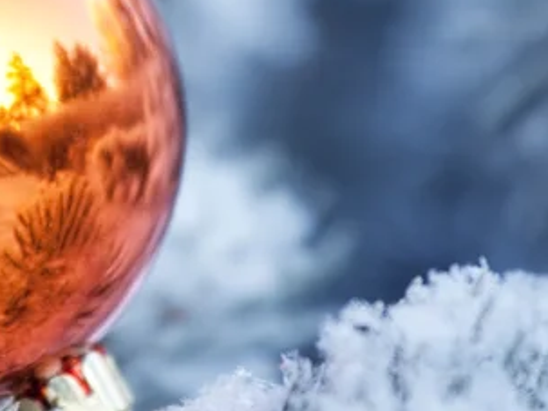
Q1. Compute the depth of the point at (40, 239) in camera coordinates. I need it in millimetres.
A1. 204

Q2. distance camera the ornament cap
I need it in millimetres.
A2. 230

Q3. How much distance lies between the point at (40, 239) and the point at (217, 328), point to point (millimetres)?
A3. 95

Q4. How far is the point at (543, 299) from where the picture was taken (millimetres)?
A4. 178

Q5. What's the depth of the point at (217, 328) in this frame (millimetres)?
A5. 293

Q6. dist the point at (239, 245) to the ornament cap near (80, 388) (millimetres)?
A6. 73

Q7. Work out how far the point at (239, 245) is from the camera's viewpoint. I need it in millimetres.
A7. 298

